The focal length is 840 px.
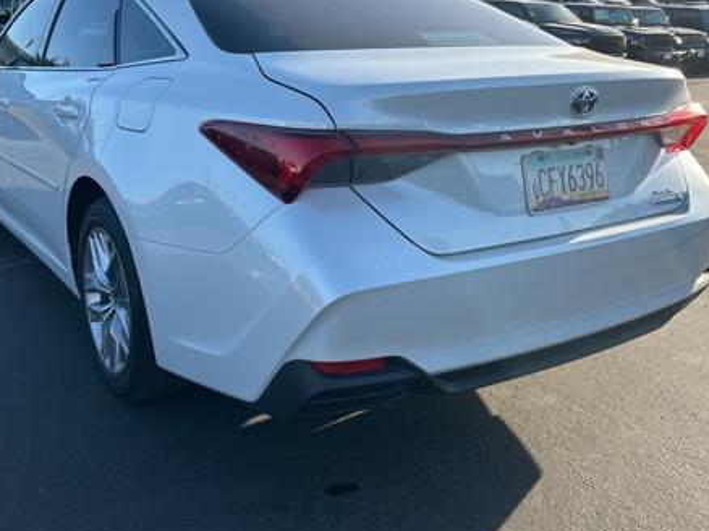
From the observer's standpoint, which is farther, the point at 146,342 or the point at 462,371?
the point at 146,342

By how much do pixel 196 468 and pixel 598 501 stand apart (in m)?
1.38

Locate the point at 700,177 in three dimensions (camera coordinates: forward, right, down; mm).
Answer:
(3102, 1274, -326)

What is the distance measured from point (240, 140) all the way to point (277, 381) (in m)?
0.70

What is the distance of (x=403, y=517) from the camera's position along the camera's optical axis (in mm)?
2735

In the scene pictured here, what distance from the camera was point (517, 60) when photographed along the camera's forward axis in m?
2.81

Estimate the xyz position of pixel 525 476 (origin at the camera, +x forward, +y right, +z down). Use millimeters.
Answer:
(2951, 591, 730)

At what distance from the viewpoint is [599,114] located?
2697mm

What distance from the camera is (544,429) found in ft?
10.7

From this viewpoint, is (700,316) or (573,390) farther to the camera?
(700,316)

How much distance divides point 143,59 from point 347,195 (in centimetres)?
133

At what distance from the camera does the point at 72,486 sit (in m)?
2.91

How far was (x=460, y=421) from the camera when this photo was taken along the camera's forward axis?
10.9 feet

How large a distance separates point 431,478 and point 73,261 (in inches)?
72.5

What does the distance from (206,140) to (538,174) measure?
1.02 m

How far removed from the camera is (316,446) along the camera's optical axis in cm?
317

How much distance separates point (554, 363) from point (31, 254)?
3967 mm

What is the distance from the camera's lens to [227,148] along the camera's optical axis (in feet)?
8.05

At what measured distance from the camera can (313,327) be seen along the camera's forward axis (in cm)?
228

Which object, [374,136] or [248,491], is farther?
[248,491]

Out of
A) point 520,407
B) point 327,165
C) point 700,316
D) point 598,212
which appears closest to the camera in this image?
point 327,165

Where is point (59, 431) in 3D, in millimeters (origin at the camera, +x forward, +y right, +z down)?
(3274, -1140, 639)

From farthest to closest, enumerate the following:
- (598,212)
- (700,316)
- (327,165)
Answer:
(700,316)
(598,212)
(327,165)
